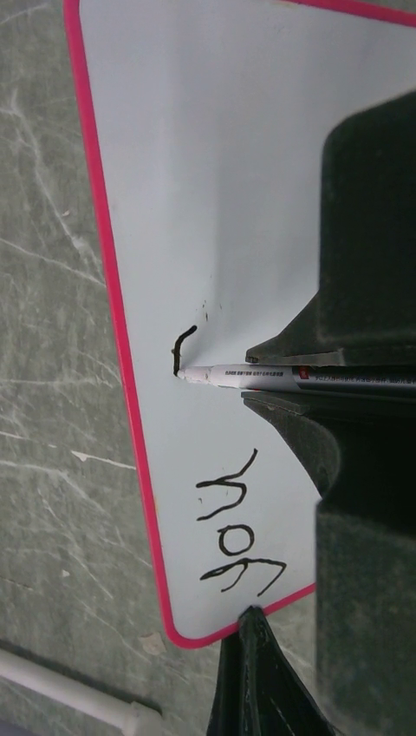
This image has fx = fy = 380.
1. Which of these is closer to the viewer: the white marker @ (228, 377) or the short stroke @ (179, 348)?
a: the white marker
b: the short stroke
a
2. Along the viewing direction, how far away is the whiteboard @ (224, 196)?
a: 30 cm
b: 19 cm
b
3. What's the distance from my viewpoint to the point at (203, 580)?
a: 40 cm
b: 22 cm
b
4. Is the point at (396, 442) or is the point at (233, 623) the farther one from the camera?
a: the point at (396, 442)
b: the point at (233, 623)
b
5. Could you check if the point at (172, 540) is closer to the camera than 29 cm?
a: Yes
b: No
a
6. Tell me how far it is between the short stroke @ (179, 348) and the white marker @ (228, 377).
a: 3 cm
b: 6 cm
b
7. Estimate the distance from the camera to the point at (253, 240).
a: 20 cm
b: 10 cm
a
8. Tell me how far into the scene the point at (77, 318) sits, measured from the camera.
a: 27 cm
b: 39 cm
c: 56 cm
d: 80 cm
b
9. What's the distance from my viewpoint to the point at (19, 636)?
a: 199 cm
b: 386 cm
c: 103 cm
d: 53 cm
d
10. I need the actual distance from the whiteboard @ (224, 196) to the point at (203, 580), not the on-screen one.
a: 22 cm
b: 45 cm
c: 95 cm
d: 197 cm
a
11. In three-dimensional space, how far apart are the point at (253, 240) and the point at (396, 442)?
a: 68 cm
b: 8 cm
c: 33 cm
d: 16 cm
d
